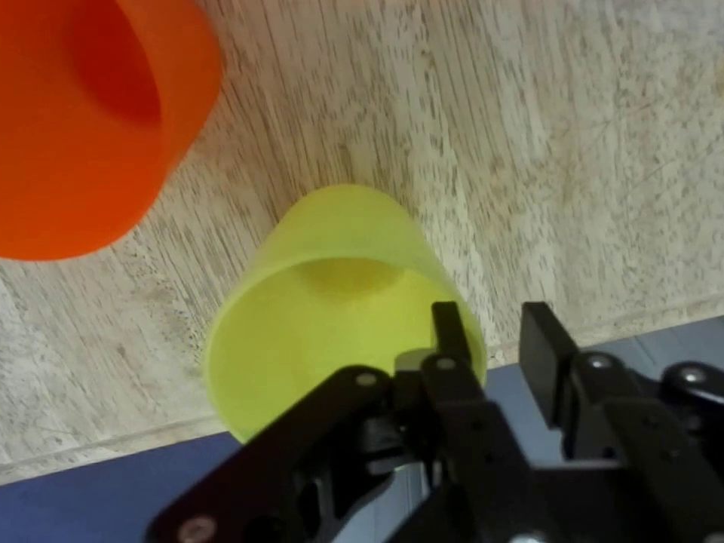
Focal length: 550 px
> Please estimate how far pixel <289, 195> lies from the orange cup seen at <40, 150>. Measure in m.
approx 0.082m
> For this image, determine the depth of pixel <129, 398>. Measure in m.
It's 0.264m away.
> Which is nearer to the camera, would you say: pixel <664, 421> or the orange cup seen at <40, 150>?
It's pixel <664, 421>.
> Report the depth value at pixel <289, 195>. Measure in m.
About 0.216m from the camera.
